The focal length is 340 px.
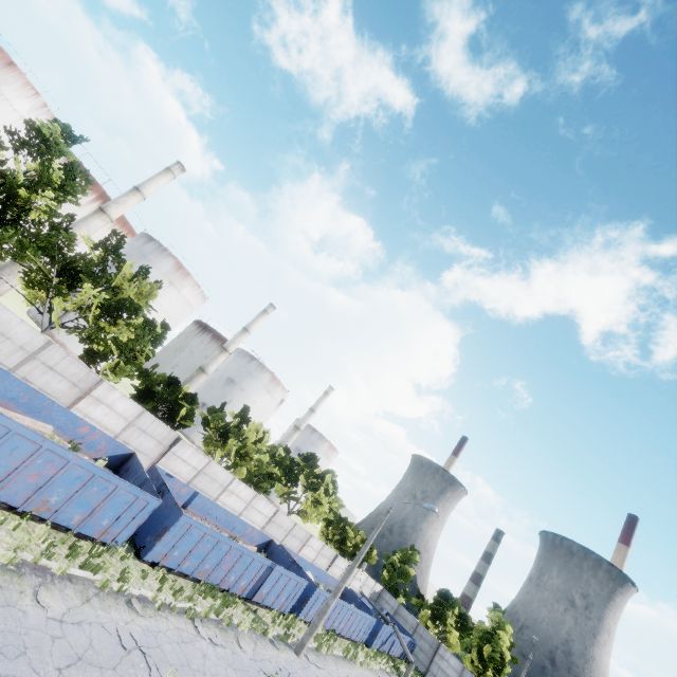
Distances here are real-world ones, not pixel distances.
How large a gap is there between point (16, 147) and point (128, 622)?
1989cm

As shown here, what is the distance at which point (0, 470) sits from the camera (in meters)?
10.1

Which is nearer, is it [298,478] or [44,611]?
[44,611]

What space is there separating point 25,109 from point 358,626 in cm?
5737

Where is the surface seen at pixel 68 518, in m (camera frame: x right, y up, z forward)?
(-9.28, -6.19, 11.62)

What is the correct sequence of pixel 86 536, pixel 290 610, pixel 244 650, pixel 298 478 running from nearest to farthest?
pixel 86 536 < pixel 244 650 < pixel 290 610 < pixel 298 478

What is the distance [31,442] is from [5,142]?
41.1 m

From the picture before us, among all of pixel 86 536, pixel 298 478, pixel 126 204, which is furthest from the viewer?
pixel 126 204

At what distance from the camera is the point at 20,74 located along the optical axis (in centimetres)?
3281

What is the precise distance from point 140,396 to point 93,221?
2823cm

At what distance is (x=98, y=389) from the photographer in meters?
17.5

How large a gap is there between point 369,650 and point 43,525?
2994cm

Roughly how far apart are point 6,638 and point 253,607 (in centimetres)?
1419

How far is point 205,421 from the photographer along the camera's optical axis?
28.6 metres

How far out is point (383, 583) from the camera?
45906mm

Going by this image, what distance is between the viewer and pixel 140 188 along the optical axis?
41.2m

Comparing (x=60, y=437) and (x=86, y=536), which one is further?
(x=60, y=437)

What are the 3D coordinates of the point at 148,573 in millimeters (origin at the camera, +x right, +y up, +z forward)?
(-7332, -9088, 13070)

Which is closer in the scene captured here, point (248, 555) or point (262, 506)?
point (248, 555)

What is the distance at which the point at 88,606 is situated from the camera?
32.2ft

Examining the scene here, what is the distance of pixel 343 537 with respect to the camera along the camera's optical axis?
36.9 meters

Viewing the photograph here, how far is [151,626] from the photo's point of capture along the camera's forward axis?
11.1 meters

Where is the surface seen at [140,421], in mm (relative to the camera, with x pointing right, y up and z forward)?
(-11252, -4711, 19203)
